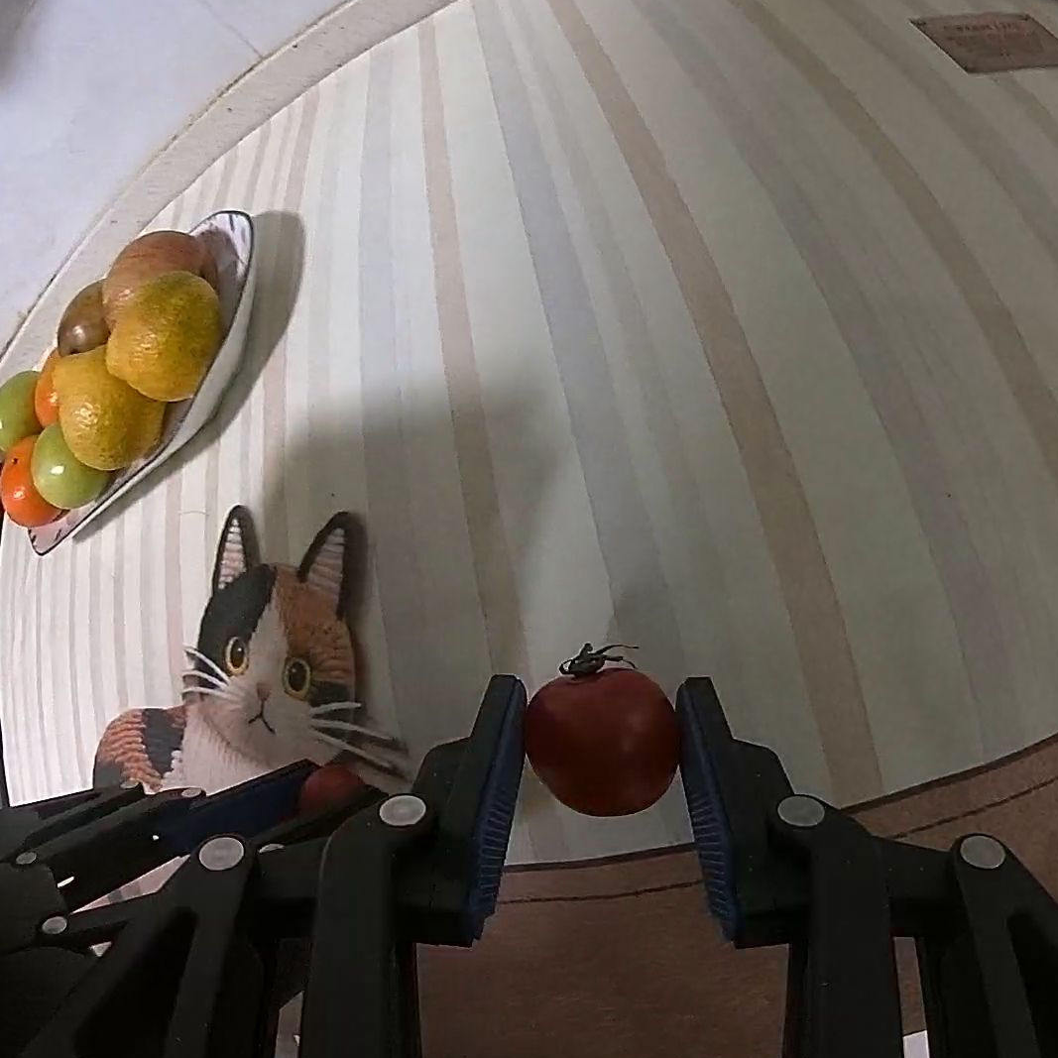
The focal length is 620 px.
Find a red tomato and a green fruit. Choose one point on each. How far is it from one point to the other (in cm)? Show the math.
Red tomato: pixel (600, 730), depth ≈ 10.8 cm
Green fruit: pixel (82, 488), depth ≈ 24.8 cm
Offset across the image ≈ 29.0 cm
Depth offset = 24.8 − 10.8 = 14.0 cm
Straight-line distance = √(offset across the image² + depth offset²) = √(29.0² + 14.0²) = 32.2 cm
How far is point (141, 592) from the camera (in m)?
0.253
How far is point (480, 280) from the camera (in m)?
0.211
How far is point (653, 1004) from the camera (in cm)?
13.8
